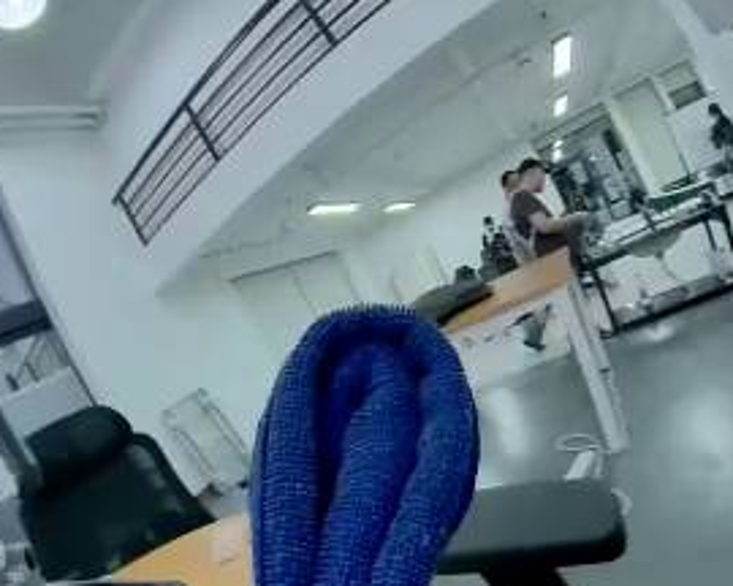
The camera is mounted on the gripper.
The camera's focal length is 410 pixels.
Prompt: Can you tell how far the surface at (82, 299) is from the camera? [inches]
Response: roughly 150.6 in

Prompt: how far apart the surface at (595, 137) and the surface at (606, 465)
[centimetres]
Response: roughly 579.3 cm

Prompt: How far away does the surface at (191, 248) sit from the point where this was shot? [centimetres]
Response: roughly 424.8 cm

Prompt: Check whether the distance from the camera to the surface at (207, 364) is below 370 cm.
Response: no

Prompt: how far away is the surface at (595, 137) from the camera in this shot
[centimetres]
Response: roughly 574.6 cm

